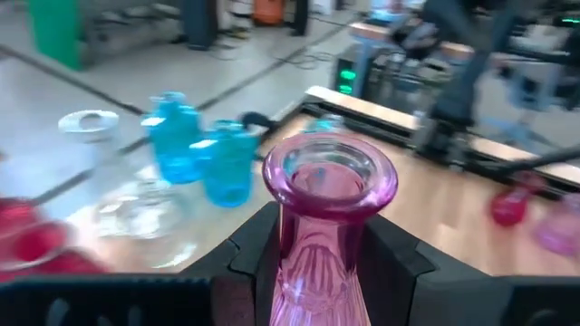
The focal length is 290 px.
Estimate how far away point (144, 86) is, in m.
2.686
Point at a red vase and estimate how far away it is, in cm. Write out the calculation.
Position in the image: (508, 205)
Edges: (498, 224), (531, 171)
Span in the image = √((531 - 498)² + (224 - 171)²) = 62 px
Actual span ≈ 11.4 cm
Distance from the camera = focal length · actual span / span in the image = 290 · 11.4 / 62 = 53.3 cm
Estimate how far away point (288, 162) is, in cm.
8.9
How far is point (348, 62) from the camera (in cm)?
219.2
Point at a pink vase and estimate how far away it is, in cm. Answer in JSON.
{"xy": [329, 175], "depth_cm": 9.4}
